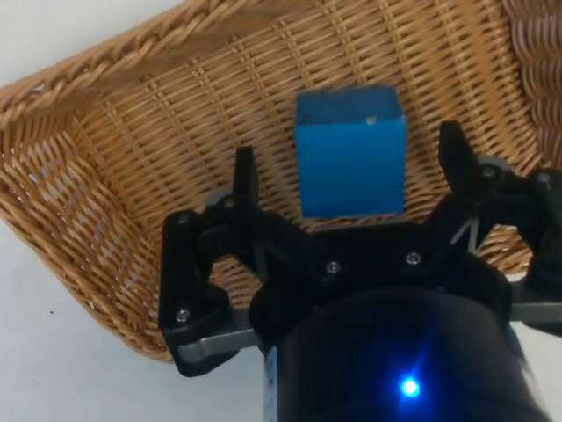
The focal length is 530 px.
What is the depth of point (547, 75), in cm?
26.1
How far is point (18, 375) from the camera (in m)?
0.449
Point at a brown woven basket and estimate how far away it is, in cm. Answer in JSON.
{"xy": [119, 138], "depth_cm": 30.7}
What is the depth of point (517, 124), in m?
0.292
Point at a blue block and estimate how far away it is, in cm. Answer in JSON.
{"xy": [349, 131], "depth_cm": 24.2}
